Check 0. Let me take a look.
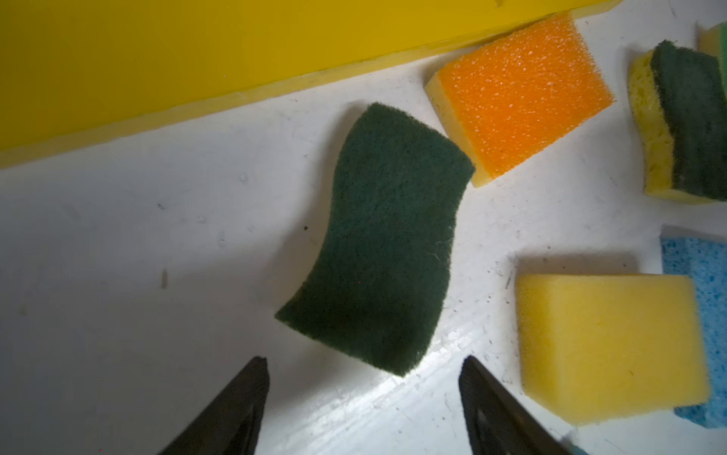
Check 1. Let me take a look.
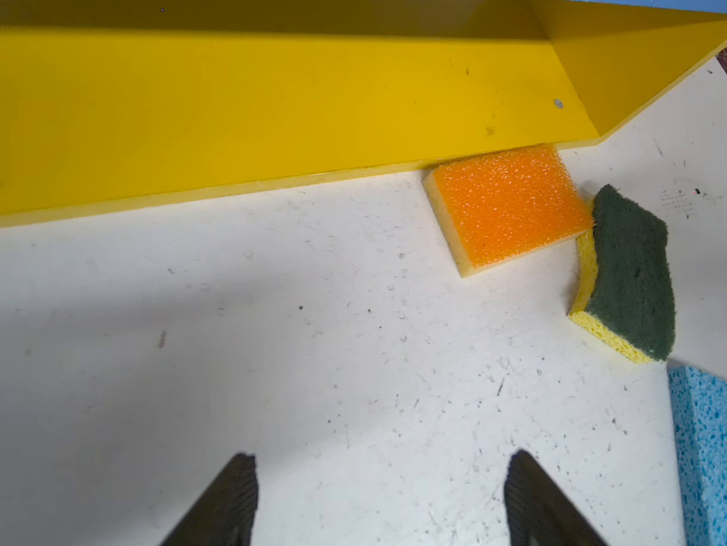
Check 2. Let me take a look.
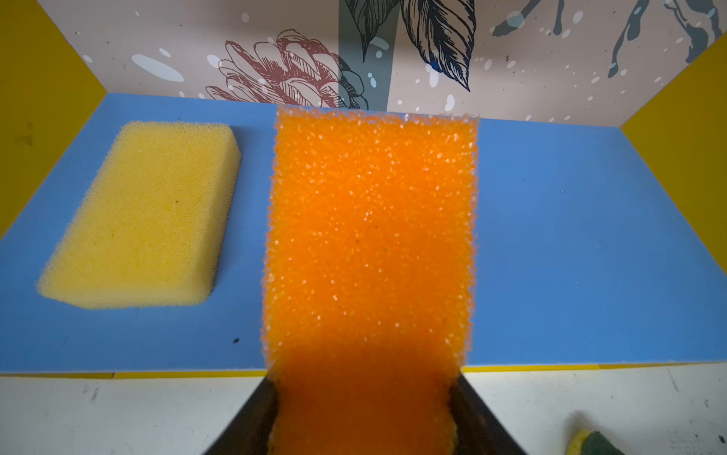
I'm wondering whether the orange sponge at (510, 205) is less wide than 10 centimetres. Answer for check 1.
Yes
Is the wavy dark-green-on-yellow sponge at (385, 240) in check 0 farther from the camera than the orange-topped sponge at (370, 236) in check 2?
Yes
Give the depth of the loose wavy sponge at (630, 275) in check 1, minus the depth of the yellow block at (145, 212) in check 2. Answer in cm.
13.6 centimetres
